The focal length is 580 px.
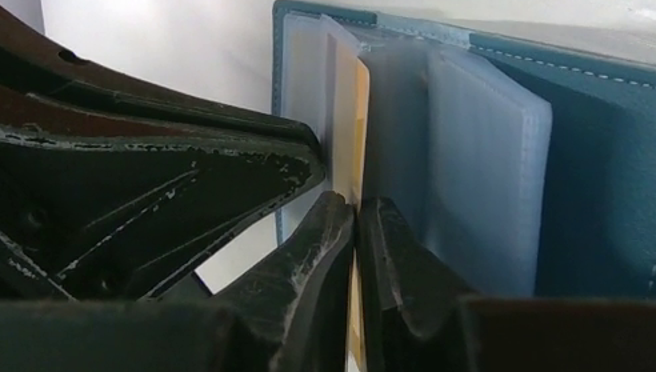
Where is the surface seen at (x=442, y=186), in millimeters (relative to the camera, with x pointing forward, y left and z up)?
(135, -27, 0)

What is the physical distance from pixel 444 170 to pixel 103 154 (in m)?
0.088

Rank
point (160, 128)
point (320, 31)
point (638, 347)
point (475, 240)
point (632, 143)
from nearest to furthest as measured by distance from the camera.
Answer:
point (638, 347)
point (632, 143)
point (475, 240)
point (160, 128)
point (320, 31)

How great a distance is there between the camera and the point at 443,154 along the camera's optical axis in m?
0.133

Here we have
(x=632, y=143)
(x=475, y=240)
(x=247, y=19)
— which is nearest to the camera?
(x=632, y=143)

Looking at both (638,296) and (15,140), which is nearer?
(638,296)

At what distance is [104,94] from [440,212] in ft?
0.338

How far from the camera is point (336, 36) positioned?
0.540 feet

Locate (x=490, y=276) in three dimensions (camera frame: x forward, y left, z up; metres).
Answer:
(0.121, -0.034, -0.019)

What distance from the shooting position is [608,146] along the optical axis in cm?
10.5

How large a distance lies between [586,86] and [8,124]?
13.2cm

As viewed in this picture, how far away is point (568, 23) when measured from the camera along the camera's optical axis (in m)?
0.115

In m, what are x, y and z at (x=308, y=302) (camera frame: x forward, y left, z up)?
(0.080, 0.002, -0.016)

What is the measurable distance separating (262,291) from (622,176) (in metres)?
0.069

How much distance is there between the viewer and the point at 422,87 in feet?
0.450

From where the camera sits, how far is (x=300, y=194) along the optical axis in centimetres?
18.1

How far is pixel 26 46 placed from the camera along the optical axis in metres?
0.169

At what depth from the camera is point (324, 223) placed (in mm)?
117

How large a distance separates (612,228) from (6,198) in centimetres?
14.4

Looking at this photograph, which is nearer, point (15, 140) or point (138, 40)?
point (15, 140)

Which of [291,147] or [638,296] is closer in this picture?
[638,296]

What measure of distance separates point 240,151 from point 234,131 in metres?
0.011

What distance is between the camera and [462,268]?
131 mm
